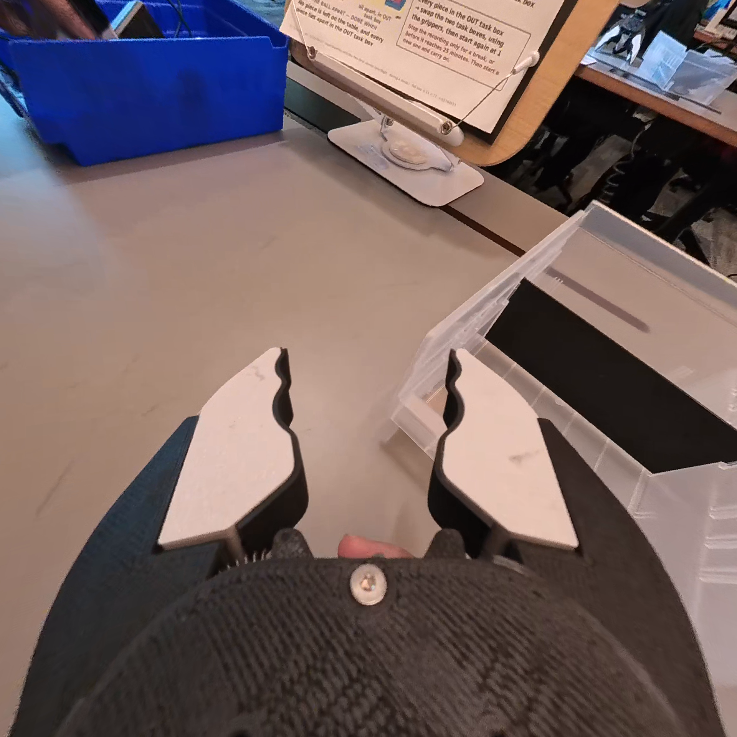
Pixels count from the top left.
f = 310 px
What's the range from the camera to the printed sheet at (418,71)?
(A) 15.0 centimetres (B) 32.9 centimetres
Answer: (B)
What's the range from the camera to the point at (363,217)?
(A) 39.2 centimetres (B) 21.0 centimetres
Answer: (A)
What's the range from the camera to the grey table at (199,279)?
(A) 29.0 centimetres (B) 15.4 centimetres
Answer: (A)
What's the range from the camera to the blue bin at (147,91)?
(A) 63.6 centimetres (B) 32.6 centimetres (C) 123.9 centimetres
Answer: (B)
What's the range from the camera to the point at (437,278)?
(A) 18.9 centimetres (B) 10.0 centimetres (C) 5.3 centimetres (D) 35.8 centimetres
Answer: (D)
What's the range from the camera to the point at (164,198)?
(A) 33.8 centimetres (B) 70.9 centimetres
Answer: (A)
